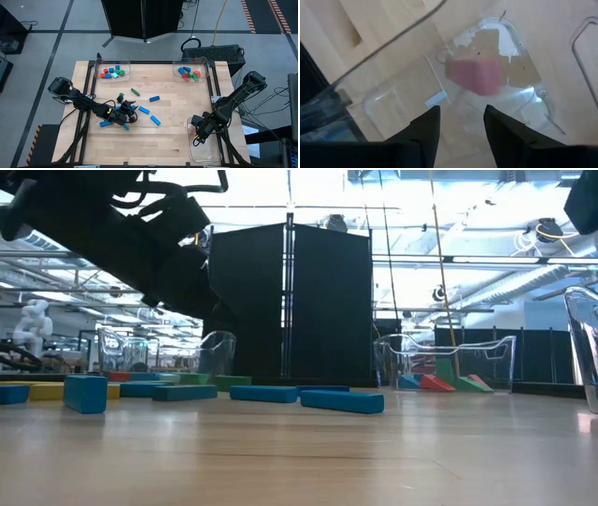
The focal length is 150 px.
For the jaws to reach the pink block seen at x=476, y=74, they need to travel 0.8 in right, 0.2 in up and 2.9 in forward.
